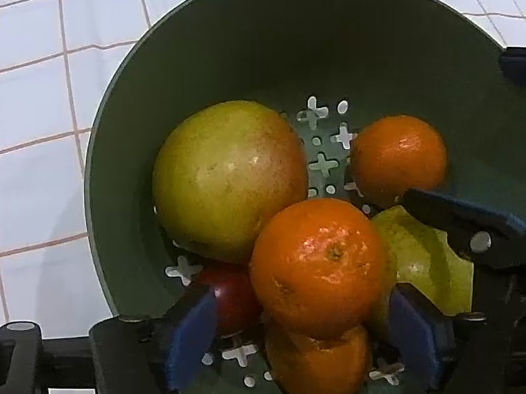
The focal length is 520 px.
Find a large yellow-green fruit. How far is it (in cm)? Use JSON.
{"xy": [230, 178], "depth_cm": 18.1}
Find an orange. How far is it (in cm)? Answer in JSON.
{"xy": [320, 264], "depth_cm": 15.6}
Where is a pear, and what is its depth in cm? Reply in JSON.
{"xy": [429, 271], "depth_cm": 18.6}
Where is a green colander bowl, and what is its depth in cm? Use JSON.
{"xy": [244, 45], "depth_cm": 21.0}
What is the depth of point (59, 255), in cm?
20.3
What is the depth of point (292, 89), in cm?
25.1
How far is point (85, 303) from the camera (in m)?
0.199
